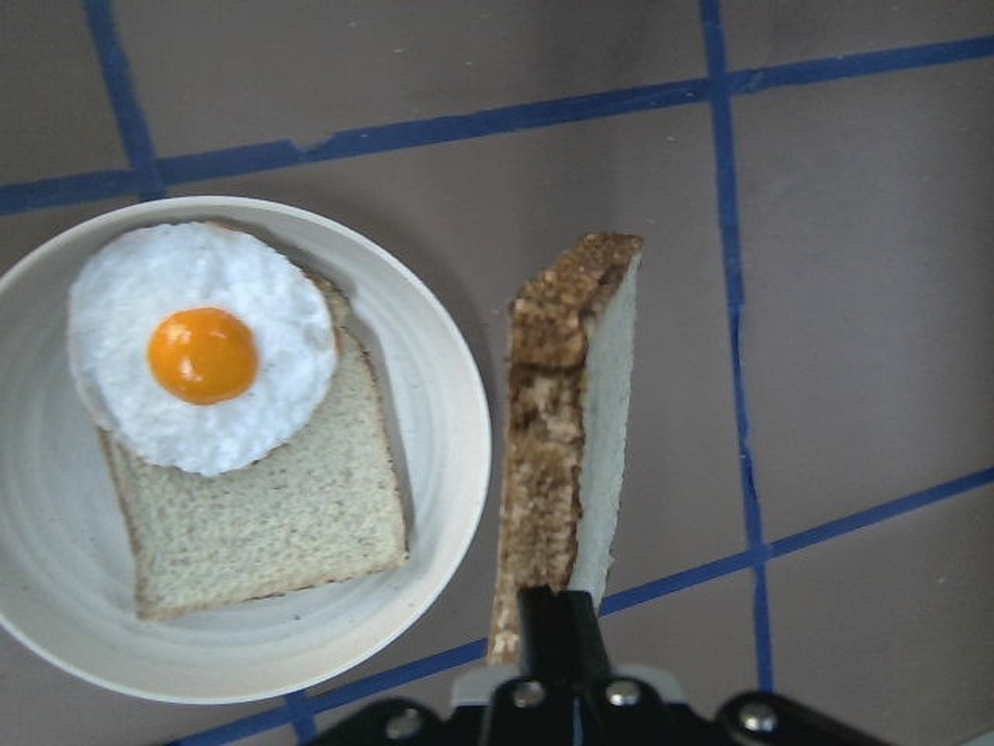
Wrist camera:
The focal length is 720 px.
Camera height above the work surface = 30.0 cm.
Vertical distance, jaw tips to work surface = 16.6 cm.
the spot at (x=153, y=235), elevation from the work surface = 2.5 cm.
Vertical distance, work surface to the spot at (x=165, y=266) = 2.5 cm.
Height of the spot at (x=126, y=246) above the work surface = 2.4 cm.
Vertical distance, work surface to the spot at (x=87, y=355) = 2.4 cm.
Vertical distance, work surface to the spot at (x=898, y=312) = 0.0 cm.
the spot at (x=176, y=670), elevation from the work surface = 1.8 cm.
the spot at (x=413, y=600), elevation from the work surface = 2.2 cm.
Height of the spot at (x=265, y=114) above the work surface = 0.0 cm.
